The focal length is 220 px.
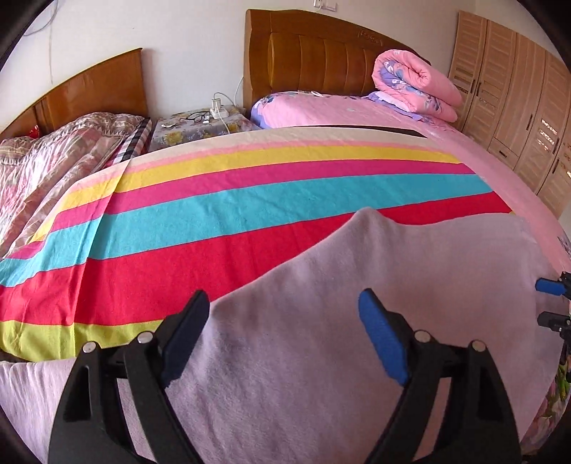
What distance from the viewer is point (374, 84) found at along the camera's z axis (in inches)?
49.52

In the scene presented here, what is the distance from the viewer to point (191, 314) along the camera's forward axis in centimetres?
9.0

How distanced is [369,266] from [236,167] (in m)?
0.187

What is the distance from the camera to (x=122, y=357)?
59mm

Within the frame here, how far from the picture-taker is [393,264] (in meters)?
0.150

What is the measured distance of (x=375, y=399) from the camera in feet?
0.298

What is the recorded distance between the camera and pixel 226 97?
3.793 feet

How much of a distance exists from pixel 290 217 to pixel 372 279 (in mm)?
91

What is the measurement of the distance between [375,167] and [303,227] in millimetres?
167

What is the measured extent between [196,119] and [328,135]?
0.931 m

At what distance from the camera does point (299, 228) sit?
189 mm

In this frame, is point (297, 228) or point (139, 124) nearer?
point (297, 228)

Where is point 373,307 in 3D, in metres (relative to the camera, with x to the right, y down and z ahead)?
(0.042, 0.035, 0.095)

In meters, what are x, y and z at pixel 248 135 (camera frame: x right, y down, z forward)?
(-0.057, -0.156, 0.317)

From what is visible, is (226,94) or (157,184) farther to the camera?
(226,94)

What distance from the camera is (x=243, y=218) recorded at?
0.632 ft

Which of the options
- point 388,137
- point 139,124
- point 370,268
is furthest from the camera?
point 139,124

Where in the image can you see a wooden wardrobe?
(517,106)
